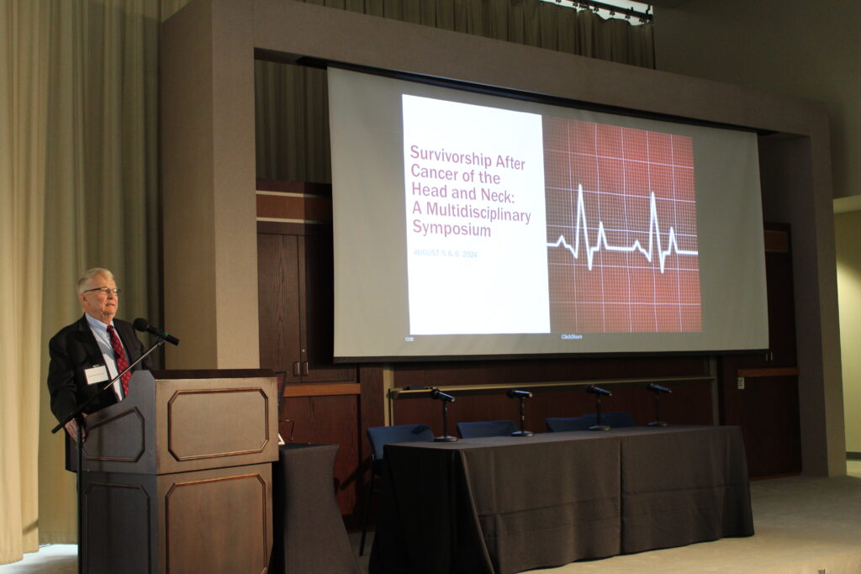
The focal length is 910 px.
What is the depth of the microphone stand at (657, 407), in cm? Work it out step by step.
Edge pixels: (658, 389), (657, 427)
Physical span across the view ≈ 24.5 cm
Apparent span = √((658 − 657)² + (427 − 389)²) = 38 px
Depth = focal length × physical span ÷ apparent span = 910 × 24.5 ÷ 38 = 586.7 cm
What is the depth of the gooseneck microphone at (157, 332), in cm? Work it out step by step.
Edge pixels: (133, 321), (179, 342)
Physical span across the view ≈ 19.7 cm
Apparent span = √((179 − 133)² + (342 − 321)²) = 51 px
Depth = focal length × physical span ÷ apparent span = 910 × 19.7 ÷ 51 = 351.5 cm
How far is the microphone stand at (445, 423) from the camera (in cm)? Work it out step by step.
Edge pixels: (449, 401), (445, 442)
Physical span across the view ≈ 22.2 cm
Apparent span = √((449 − 445)² + (442 − 401)²) = 41 px
Depth = focal length × physical span ÷ apparent span = 910 × 22.2 ÷ 41 = 492.7 cm
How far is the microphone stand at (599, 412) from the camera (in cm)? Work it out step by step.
Edge pixels: (600, 393), (600, 430)
Physical span across the view ≈ 22.9 cm
Apparent span = 430 − 393 = 37 px
Depth = focal length × physical span ÷ apparent span = 910 × 22.9 ÷ 37 = 563.2 cm
